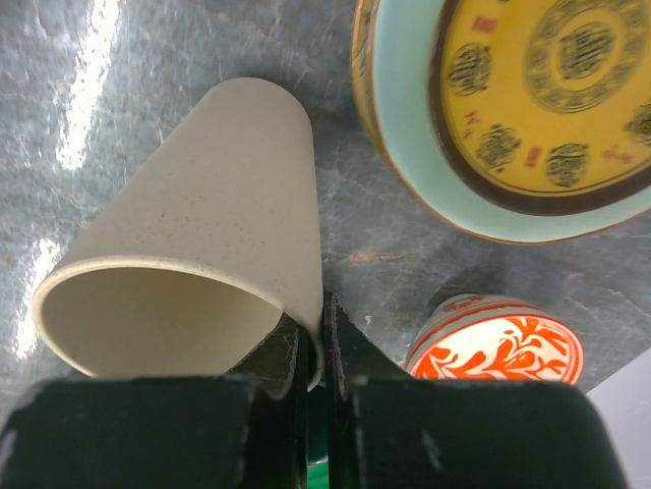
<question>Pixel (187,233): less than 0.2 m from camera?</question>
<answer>yes</answer>
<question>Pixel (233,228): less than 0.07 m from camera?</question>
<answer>no</answer>
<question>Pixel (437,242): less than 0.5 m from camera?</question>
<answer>yes</answer>
